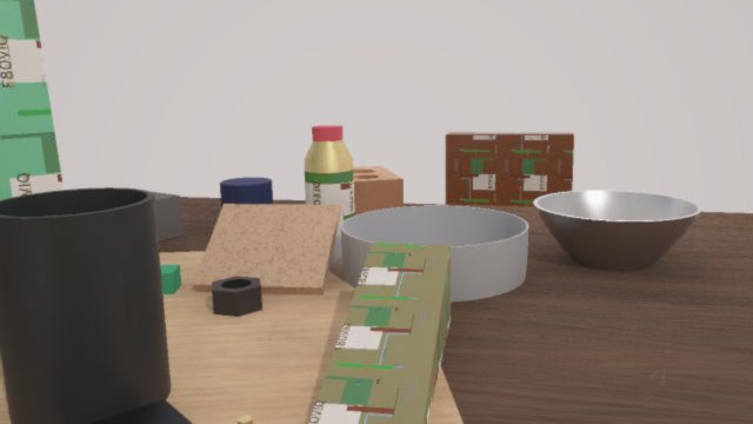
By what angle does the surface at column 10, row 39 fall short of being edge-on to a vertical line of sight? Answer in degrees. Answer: ~11°.
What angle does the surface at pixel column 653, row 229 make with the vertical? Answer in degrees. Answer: ~27°.
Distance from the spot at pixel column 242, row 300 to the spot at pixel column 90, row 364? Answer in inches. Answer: ~6 inches.
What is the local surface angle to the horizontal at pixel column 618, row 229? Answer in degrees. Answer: ~63°.
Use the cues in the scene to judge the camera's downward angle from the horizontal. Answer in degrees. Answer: ~12°.
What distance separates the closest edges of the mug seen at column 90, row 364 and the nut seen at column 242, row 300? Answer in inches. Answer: ~3 inches.
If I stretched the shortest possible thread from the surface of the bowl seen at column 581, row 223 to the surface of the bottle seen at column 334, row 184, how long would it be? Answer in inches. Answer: ~7 inches.
